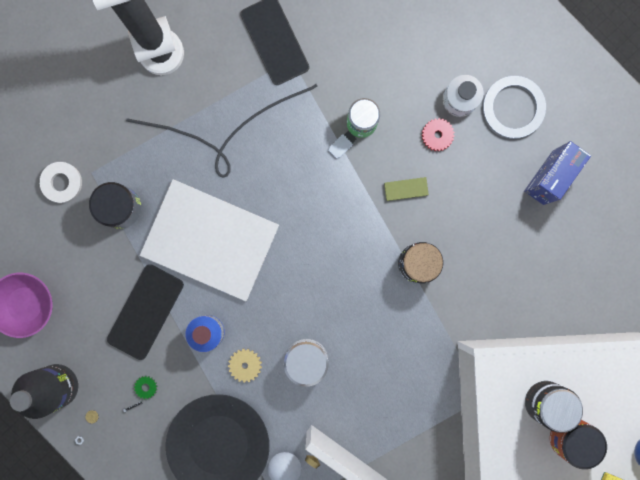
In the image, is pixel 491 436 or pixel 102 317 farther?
pixel 102 317

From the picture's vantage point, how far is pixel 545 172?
2325mm

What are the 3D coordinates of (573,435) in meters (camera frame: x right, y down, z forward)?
(0.369, 0.285, 2.071)

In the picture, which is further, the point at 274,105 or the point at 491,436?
the point at 274,105

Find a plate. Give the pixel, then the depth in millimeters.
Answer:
[217,440], 2447 millimeters

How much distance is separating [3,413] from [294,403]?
1.08m

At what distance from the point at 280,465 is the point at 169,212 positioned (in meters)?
0.47

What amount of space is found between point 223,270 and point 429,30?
0.55 meters

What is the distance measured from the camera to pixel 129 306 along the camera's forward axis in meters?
2.45

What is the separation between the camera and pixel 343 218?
2.46 m

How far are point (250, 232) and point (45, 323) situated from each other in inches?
14.97

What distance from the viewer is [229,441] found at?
2447 millimetres

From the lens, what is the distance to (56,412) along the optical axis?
2453 millimetres

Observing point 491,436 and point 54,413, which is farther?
point 54,413

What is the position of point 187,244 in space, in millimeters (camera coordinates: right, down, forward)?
(-227, 8, 2438)

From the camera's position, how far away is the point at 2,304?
244.8 centimetres

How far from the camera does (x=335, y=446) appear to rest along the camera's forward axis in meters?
2.38

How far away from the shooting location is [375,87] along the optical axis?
2468mm

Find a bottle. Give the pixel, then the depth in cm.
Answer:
(44, 391), 223.5 cm
